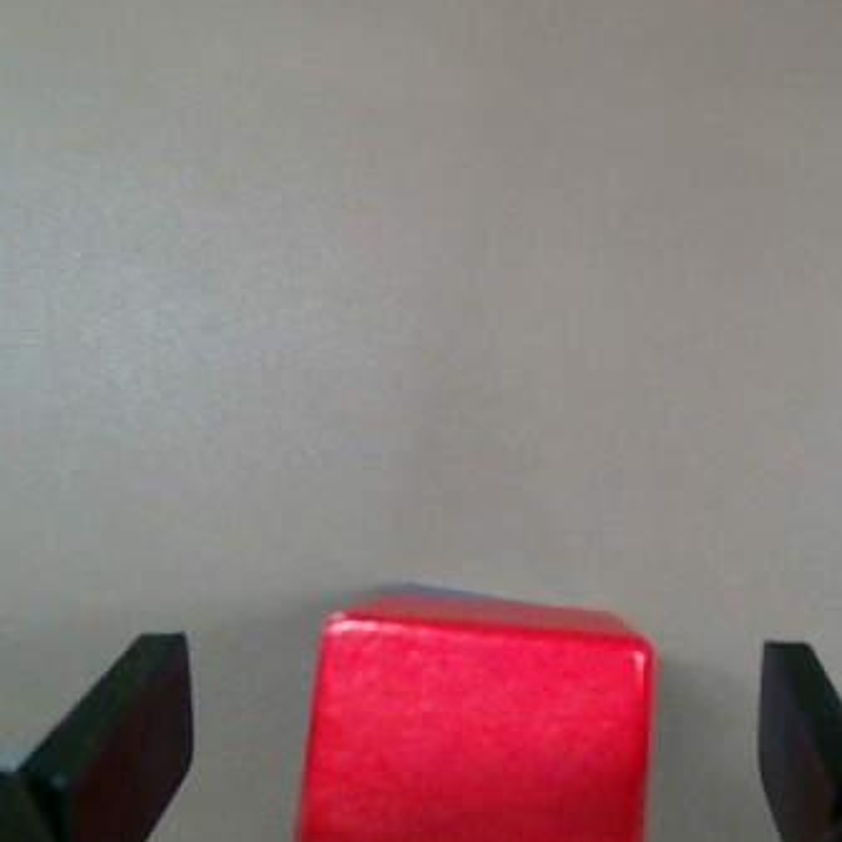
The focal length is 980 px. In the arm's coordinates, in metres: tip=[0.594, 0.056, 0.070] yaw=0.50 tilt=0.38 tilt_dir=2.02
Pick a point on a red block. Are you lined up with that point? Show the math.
Red block: at (478, 730)
Going straight down, the gripper lands at: (486, 664)
Error right in the image: about -0.001 m
Error up in the image: about -0.011 m
Image right, in the arm's axes = (cos(yaw), sin(yaw)) = (cos(0.50), sin(0.50)) = (0.878, 0.479)
Image up, in the arm's axes = (-sin(yaw), cos(yaw)) = (-0.479, 0.878)
Move = error right * image right + error up * image up = -0.001 * (0.878, 0.479) + (-0.011) * (-0.479, 0.878) = (0.004, -0.010) m
New position = tip + move = (0.594, 0.056) + (0.004, -0.010) = (0.598, 0.046) m
Length of the move = sqrt(0.004^2 + (-0.010)^2) = 0.011 m
Lined up (within 0.02 m)? 0.011 < 0.02, so yes
